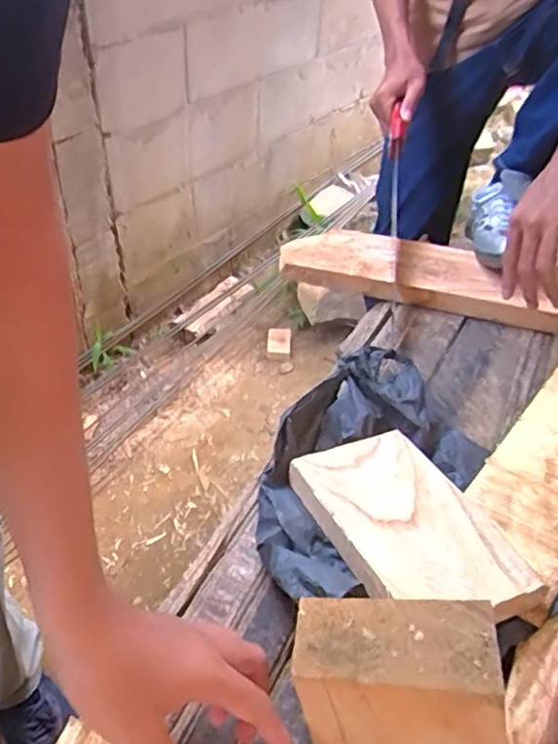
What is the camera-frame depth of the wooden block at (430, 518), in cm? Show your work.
Edges: (359, 439), (499, 619)
Real size across the line of sight ≈ 18.8 cm
Size in the image = √((499 - 359)² + (619 - 439)²) = 228 px
Focal length ≈ 590 px
Depth = focal length · real size / size in the image = 590 · 18.8 / 228 = 48.6 cm
